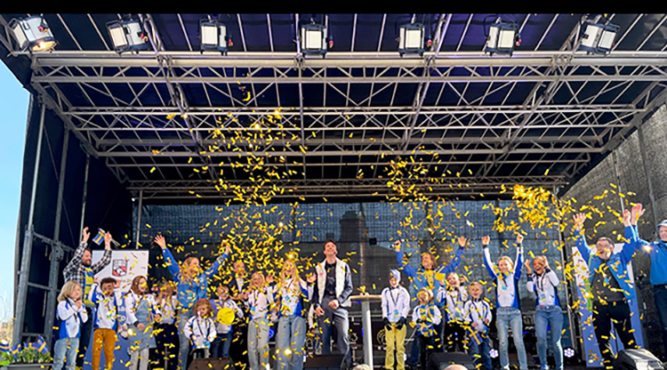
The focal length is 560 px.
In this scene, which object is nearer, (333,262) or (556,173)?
(333,262)

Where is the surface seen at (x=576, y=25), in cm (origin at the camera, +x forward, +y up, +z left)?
(827, 237, -361)

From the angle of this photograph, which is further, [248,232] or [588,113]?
[248,232]

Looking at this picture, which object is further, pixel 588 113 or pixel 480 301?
pixel 588 113

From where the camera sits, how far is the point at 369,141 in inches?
471

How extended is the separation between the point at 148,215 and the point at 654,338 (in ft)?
39.2

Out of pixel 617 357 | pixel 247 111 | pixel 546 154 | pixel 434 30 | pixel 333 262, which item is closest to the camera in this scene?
pixel 617 357

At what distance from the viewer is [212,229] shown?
1481 centimetres

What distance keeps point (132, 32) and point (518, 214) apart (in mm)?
11274

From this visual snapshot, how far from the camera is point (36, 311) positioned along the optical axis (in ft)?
29.8

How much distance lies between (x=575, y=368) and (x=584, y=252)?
1545 mm

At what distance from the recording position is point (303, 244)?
14.7 metres

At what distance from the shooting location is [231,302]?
8.71 m

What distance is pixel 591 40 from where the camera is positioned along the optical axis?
313 inches

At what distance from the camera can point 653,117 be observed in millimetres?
10602

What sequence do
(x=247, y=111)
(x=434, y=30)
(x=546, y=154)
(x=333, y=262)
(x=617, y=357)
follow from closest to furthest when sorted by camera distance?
(x=617, y=357) < (x=333, y=262) < (x=434, y=30) < (x=247, y=111) < (x=546, y=154)

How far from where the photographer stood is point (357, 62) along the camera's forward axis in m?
8.69

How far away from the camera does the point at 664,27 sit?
332 inches

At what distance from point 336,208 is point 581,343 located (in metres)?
6.75

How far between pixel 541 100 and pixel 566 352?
5.29 m

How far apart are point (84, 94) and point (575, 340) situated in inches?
479

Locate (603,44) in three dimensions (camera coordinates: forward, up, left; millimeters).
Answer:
(7910, 2003, -3835)

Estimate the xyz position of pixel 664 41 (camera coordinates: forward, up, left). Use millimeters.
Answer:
(8828, 2277, -5253)
